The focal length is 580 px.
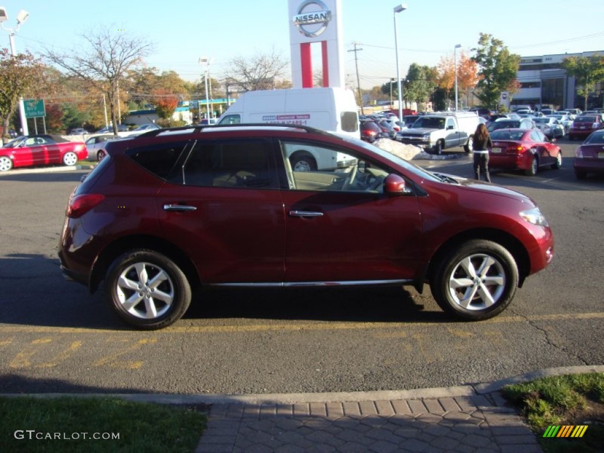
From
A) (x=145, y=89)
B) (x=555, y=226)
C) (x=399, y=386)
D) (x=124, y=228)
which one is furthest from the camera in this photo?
(x=145, y=89)

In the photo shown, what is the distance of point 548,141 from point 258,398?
1814 centimetres

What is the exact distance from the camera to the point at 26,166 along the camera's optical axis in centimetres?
2430

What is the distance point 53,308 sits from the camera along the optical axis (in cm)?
599

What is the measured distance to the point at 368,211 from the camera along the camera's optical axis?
514cm

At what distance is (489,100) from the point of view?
193 ft

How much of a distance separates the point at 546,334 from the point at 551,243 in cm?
96

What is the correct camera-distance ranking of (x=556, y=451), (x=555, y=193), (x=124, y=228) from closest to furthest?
(x=556, y=451) < (x=124, y=228) < (x=555, y=193)

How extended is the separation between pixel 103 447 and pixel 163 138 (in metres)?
3.04

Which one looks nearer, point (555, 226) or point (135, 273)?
point (135, 273)

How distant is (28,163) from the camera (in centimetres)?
2412

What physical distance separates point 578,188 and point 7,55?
24799 mm

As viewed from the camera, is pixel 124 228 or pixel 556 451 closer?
pixel 556 451

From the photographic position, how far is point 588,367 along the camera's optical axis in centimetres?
416

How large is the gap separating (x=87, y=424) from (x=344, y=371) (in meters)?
1.87

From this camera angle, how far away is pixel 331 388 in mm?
4125

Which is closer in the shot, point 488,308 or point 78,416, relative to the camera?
point 78,416

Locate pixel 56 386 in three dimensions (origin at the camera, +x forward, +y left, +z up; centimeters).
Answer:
(426, 181, -118)

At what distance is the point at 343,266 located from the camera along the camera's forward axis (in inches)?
205

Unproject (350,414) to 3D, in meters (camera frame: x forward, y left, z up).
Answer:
(3.69, -0.31, -1.20)

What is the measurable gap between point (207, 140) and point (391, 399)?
9.40ft

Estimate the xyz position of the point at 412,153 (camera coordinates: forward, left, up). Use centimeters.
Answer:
(2477, -475, 313)

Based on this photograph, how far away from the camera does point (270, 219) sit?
5.12m
